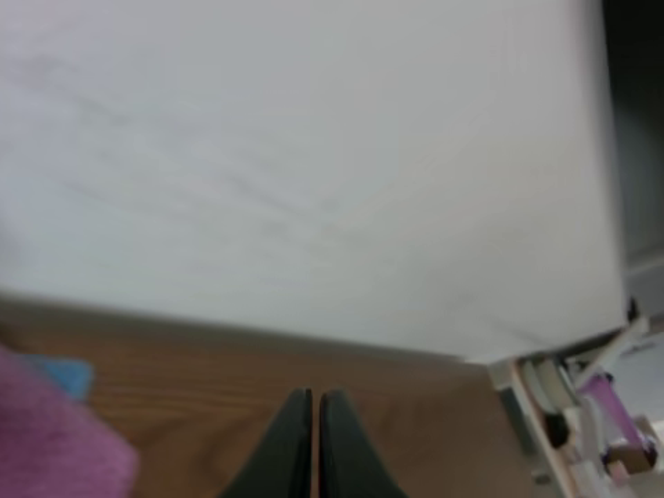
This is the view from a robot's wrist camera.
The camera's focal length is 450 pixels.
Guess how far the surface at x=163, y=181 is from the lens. 267 millimeters
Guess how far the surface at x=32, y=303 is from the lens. 296 millimeters
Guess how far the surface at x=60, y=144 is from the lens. 221 millimeters
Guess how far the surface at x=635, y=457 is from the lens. 1750 millimeters
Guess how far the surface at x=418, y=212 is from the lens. 404 millimeters
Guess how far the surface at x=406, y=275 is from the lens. 527 millimeters
